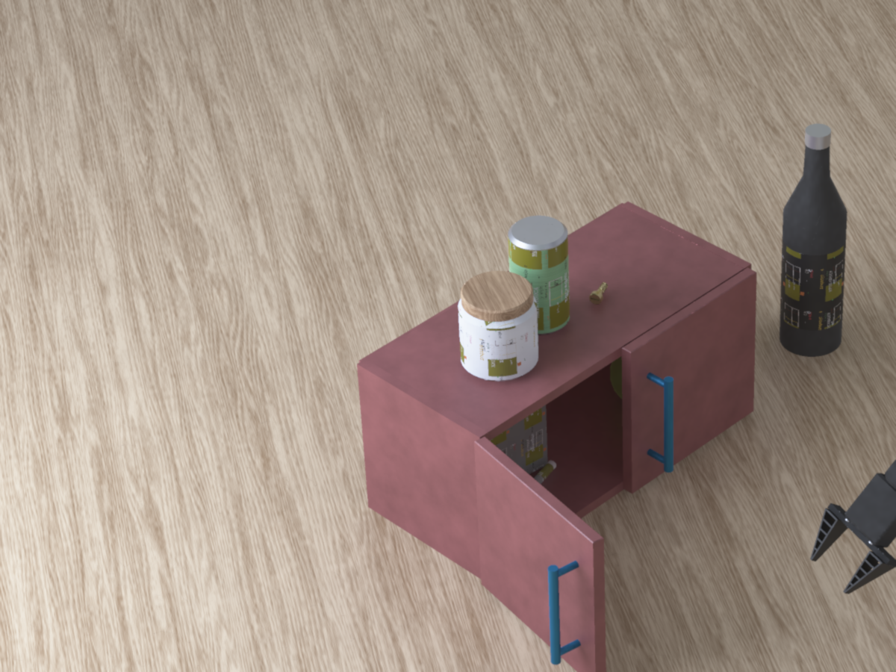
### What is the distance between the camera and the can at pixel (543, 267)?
Roughly 3.13m from the viewpoint.

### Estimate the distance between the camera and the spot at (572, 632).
3.01m from the camera.

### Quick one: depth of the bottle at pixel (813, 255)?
It's about 3.39m away.

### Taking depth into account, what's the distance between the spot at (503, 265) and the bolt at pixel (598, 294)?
Best guess: 0.45m.

